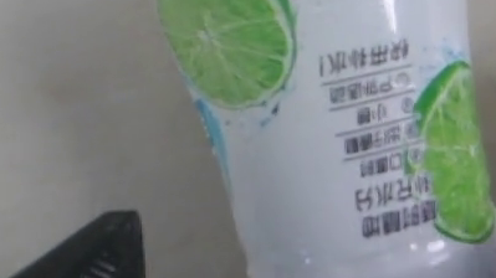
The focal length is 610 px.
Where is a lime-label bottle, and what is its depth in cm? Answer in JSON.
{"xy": [336, 137], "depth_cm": 11.1}
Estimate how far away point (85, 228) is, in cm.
10.5
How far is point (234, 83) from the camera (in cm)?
11.4
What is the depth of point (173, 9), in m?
0.12
